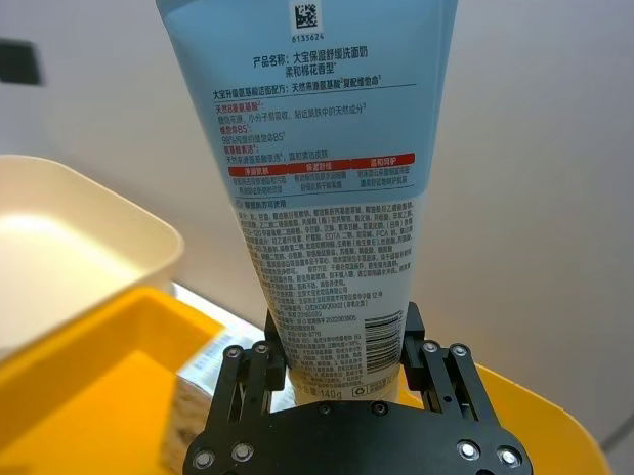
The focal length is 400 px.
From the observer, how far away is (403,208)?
0.338 ft

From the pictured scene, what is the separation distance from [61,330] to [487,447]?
0.28 metres

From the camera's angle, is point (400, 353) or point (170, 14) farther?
point (400, 353)

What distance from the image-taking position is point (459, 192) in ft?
1.09

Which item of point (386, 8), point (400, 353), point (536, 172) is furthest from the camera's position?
point (536, 172)

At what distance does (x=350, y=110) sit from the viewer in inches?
3.36

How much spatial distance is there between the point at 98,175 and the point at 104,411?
0.28m

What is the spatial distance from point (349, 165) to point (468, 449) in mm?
83

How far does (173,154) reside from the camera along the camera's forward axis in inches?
16.78

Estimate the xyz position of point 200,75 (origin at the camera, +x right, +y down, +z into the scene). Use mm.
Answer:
(-24, -33, 83)

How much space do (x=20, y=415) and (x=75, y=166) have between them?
308mm

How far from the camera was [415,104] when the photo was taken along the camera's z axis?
8.6 centimetres

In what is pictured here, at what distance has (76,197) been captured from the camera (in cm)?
47.6

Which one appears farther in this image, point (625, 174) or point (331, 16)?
point (625, 174)

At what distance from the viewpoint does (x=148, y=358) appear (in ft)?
1.21

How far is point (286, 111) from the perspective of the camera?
86 mm

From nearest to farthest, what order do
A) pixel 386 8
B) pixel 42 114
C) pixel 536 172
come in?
1. pixel 386 8
2. pixel 536 172
3. pixel 42 114

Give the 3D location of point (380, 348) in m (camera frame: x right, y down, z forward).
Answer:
(0.022, 0.039, 0.141)

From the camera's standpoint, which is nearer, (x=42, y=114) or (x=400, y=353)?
(x=400, y=353)

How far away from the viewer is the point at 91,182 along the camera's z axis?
1.510 feet

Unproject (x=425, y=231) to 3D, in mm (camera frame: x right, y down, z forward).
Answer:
(96, -5, 356)

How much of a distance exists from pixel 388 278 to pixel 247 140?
0.190 ft

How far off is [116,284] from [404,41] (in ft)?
1.45
